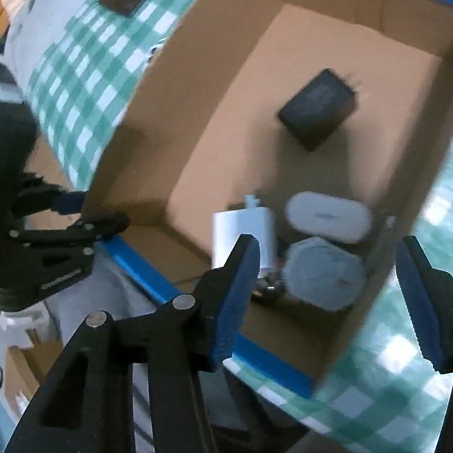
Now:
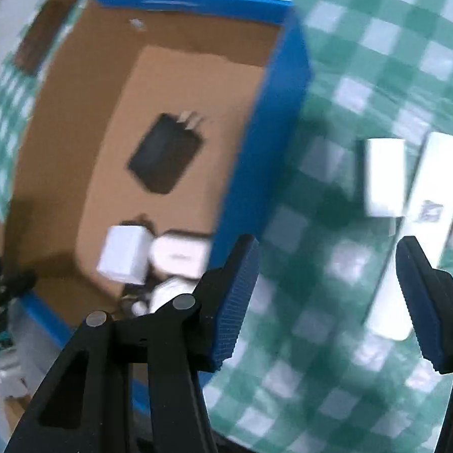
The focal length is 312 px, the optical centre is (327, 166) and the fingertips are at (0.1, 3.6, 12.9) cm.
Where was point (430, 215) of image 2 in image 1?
out of view
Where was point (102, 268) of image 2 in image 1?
[221, 220]
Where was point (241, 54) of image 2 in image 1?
[405, 33]
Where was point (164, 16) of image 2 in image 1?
out of view
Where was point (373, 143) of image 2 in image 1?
out of view
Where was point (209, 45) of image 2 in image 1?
[374, 16]
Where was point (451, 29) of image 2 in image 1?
out of view
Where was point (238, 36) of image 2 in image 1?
[416, 14]
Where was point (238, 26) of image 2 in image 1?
[426, 5]
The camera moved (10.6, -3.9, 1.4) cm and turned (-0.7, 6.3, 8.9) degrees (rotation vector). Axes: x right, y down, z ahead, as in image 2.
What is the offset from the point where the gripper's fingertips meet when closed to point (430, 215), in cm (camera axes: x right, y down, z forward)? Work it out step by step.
Match in image 1: out of view, so can't triangulate
Estimated depth ≈ 24.7 cm
Right of the camera ≈ 8.6 cm
Down from the camera ≈ 4.1 cm
Offset = (right, down, depth) − fingertips = (8.6, 4.1, 24.7) − (0.1, 3.6, 12.9) = (8.5, 0.5, 11.8) cm
Between the fingers? no
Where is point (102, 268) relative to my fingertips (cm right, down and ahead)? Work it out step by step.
Match in image 1: (221, 220)
Lens distortion: too large to triangulate
Estimated depth ≈ 23.6 cm
Right of the camera ≈ -22.1 cm
Down from the camera ≈ 10.0 cm
Offset = (right, down, depth) − fingertips = (-22.1, 10.0, 23.6) − (0.1, 3.6, 12.9) = (-22.2, 6.4, 10.7) cm
Between the fingers? no
